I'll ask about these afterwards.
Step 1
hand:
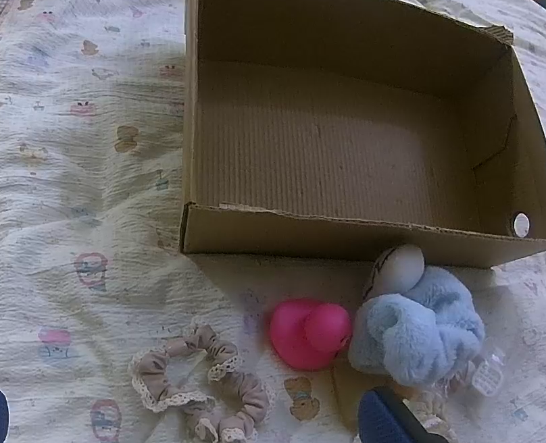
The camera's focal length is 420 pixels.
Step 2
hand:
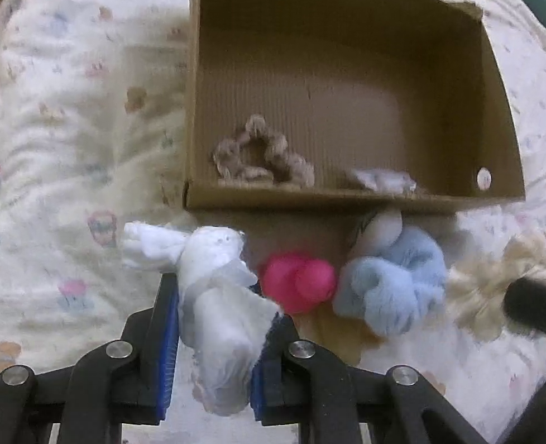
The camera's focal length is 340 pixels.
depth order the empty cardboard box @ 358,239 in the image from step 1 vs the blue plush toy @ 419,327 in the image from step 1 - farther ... empty cardboard box
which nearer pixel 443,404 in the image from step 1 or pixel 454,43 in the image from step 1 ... pixel 443,404 in the image from step 1
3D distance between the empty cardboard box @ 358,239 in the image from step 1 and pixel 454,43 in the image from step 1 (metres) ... 0.21
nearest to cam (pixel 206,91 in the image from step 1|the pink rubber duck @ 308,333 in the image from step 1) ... pink rubber duck @ 308,333 in the image from step 1
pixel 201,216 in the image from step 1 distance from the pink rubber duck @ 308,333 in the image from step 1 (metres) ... 0.09
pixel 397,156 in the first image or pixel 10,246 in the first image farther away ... pixel 397,156 in the first image
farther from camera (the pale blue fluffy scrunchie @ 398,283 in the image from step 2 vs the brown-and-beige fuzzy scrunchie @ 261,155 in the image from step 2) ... brown-and-beige fuzzy scrunchie
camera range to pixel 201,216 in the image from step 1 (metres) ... 0.20
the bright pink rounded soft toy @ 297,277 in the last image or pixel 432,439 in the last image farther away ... bright pink rounded soft toy @ 297,277 in the last image
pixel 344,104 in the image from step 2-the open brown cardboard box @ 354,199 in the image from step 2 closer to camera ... open brown cardboard box @ 354,199 in the image from step 2
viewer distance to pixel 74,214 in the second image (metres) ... 0.21
